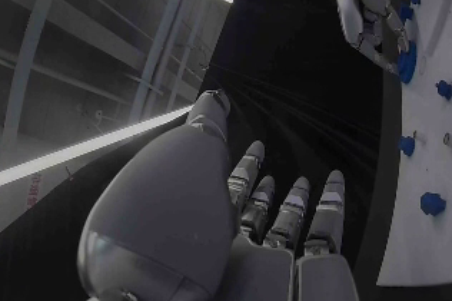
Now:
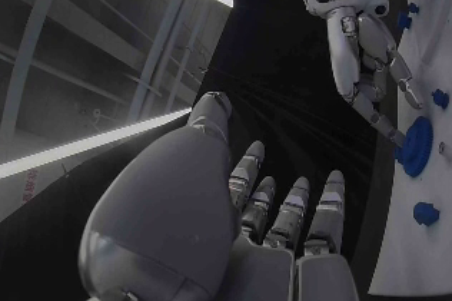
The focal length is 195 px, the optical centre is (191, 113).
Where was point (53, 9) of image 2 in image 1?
[52, 12]
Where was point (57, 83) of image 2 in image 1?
[59, 86]
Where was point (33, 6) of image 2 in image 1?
[32, 10]
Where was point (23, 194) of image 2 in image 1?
[28, 198]
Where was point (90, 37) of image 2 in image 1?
[90, 39]
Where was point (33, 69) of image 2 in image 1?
[34, 73]
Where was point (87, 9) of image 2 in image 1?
[87, 11]
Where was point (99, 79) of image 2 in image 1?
[100, 80]
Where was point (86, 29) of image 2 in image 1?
[86, 31]
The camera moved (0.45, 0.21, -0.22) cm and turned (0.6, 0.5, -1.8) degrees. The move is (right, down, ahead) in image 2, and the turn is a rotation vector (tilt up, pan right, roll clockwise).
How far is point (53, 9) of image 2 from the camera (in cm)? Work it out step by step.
In image 1: (52, 12)
Lens distortion: too large to triangulate
Depth ≈ 167.1 cm
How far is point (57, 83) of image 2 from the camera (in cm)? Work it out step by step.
In image 1: (59, 86)
Lens distortion: too large to triangulate
Depth ≈ 198.1 cm
